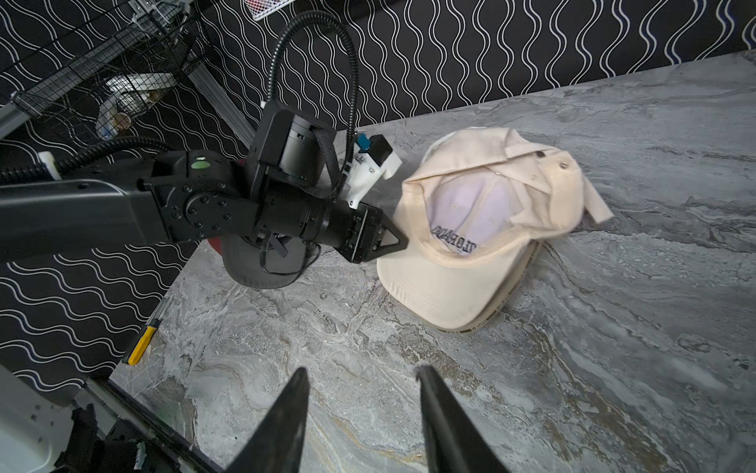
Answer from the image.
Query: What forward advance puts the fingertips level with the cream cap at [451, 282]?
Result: 7.2 inches
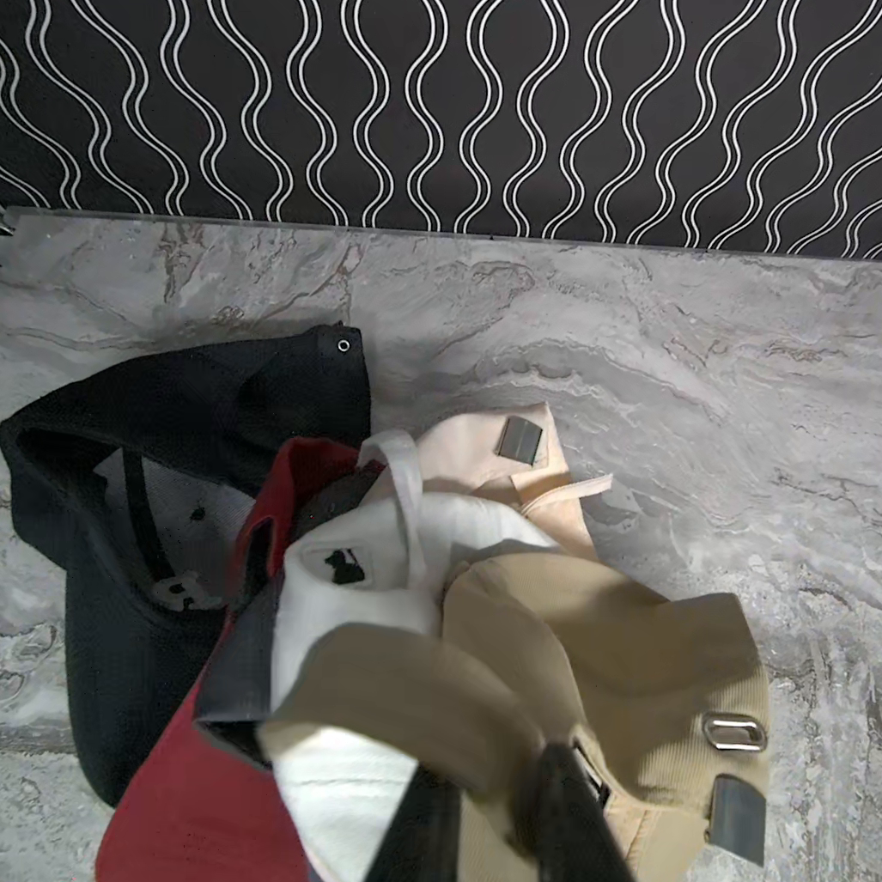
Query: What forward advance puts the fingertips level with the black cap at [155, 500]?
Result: 10.2 inches
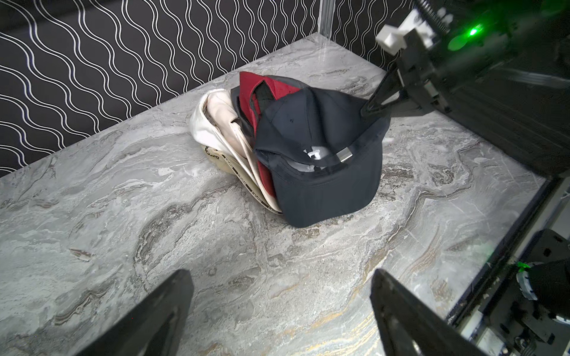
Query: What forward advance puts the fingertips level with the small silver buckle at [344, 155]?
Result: 7.9 inches
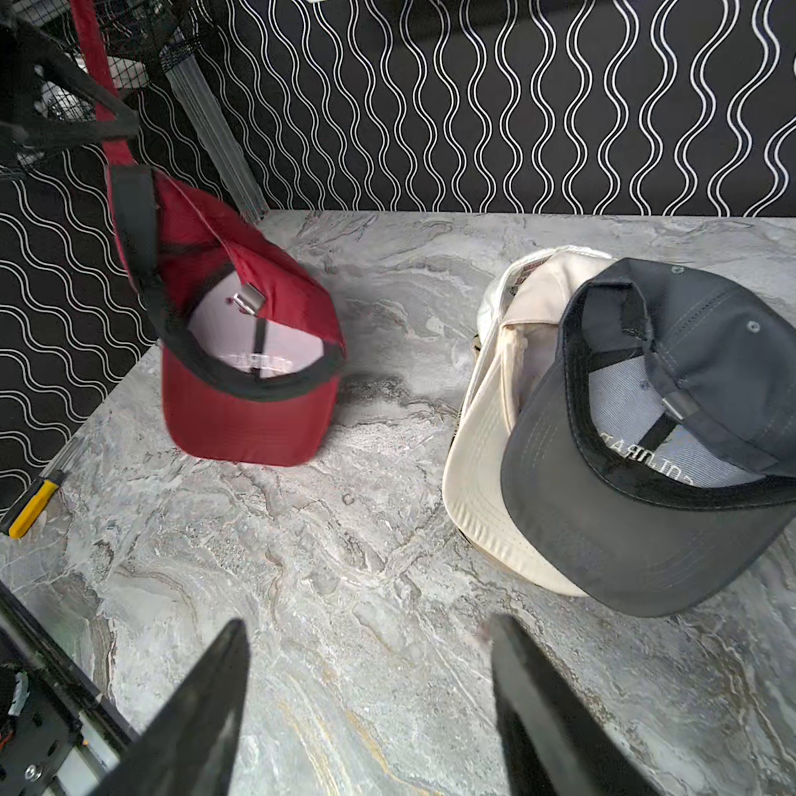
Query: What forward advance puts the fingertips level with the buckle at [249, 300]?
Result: 13.3 inches
